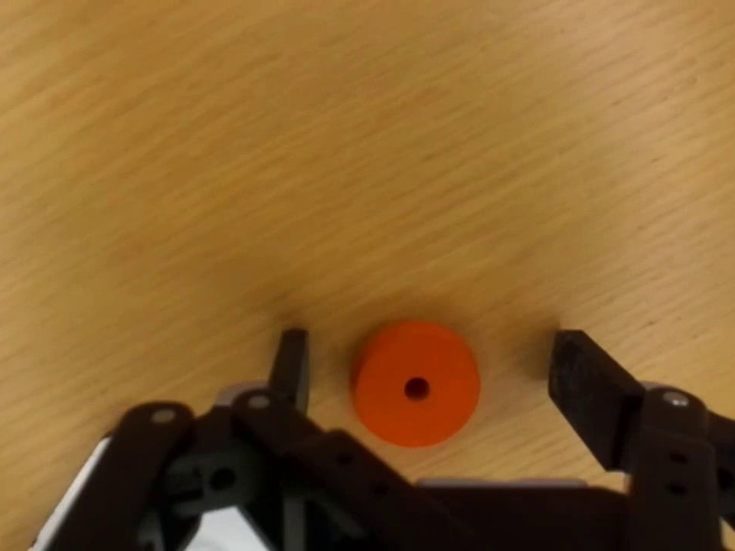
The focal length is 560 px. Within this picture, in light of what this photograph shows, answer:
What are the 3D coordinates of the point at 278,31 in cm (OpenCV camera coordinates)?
(-2.2, -6.0, 13.8)

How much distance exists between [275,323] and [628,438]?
92mm

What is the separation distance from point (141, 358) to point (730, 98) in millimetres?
175

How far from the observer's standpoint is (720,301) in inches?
6.81

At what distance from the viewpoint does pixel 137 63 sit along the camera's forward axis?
5.34 inches

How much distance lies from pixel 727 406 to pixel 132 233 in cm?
18.5

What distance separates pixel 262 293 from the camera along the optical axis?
15.4 cm

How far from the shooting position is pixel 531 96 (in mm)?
151

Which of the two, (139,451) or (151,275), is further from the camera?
(151,275)

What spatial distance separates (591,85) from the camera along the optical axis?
0.152 m

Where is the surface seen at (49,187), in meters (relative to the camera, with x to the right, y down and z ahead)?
(-0.082, -0.023, 0.139)

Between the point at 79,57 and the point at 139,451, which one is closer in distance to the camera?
the point at 139,451

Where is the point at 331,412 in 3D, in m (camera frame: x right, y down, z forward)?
(-0.011, 0.040, 0.165)

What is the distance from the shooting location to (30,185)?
139 mm

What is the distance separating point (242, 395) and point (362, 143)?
7.2 cm

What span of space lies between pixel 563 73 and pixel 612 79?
13 mm

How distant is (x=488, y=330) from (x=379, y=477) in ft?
0.279

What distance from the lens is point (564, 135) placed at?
154 millimetres

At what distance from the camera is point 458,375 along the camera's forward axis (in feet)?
0.518

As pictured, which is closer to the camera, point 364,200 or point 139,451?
point 139,451

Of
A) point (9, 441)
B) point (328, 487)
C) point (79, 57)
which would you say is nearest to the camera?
point (328, 487)

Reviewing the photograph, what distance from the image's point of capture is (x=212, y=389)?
0.158m

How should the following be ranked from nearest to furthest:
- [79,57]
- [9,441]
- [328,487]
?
1. [328,487]
2. [79,57]
3. [9,441]
